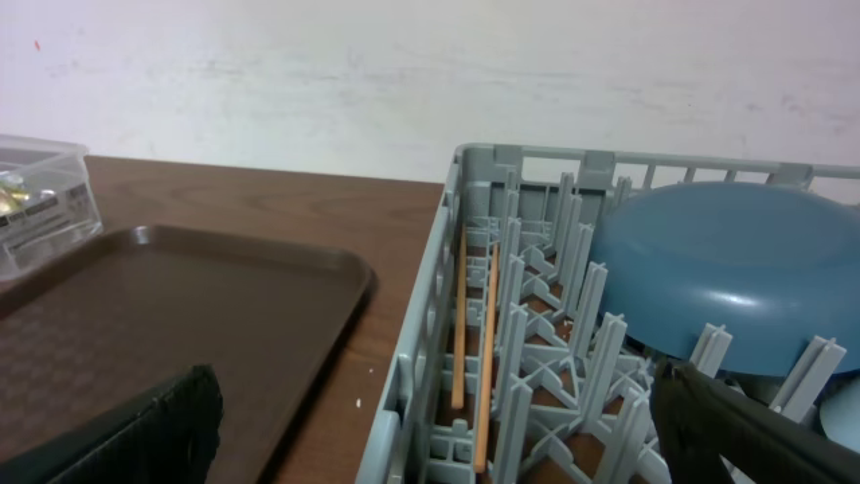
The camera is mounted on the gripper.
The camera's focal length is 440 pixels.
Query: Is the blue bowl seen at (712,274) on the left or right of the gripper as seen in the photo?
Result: Right
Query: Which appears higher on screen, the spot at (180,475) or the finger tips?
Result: The finger tips
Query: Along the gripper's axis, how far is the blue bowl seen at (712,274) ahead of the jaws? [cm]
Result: Roughly 16 cm
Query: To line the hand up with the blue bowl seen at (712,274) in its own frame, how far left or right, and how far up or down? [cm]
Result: Right: 17 cm; down: 6 cm
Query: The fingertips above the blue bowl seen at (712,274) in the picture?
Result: No
